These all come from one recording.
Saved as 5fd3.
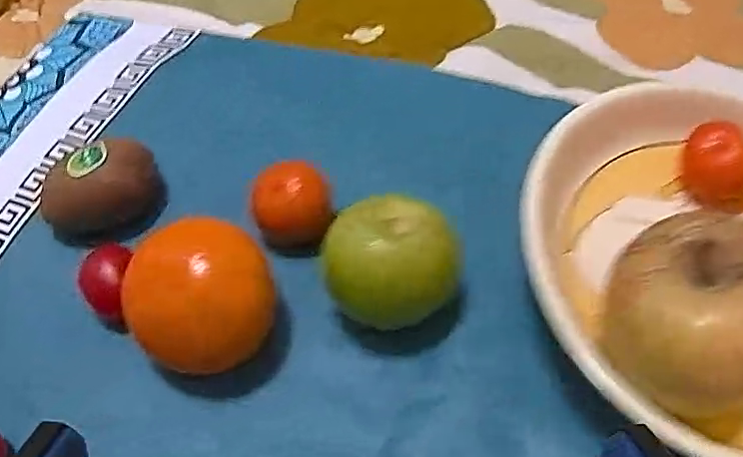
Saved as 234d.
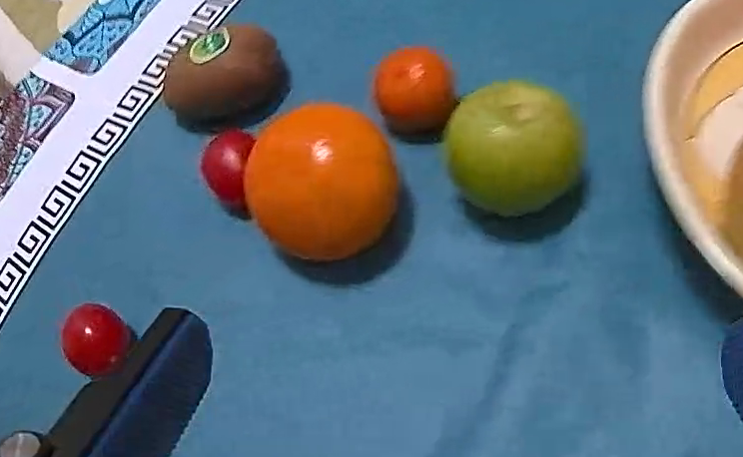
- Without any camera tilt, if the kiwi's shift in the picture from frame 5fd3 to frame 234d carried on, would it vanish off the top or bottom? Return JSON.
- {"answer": "top"}
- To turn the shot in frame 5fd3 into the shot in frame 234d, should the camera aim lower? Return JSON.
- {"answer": "yes"}
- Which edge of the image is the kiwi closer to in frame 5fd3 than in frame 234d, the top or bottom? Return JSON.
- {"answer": "bottom"}
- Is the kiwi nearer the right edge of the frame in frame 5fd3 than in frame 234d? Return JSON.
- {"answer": "no"}
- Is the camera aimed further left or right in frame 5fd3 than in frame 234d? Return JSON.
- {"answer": "right"}
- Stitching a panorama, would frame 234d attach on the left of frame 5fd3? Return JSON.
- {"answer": "yes"}
